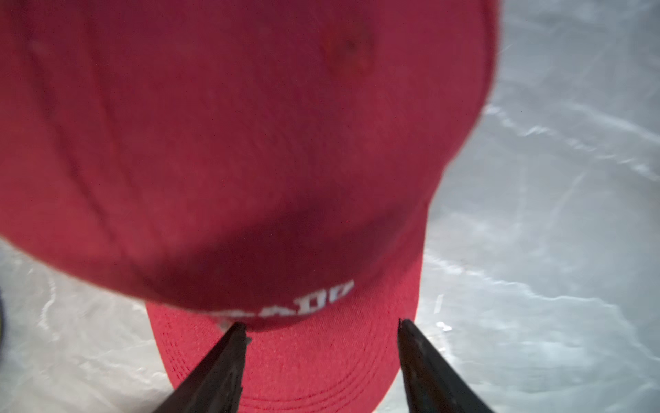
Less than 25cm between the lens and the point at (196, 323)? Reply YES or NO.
YES
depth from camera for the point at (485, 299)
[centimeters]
roughly 14.1cm
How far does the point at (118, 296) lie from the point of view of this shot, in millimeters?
roughly 155mm
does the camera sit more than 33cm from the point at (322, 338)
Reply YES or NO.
NO
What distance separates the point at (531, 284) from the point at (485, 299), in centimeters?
roughly 2.8cm
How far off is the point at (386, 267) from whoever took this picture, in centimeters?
roughly 13.6cm
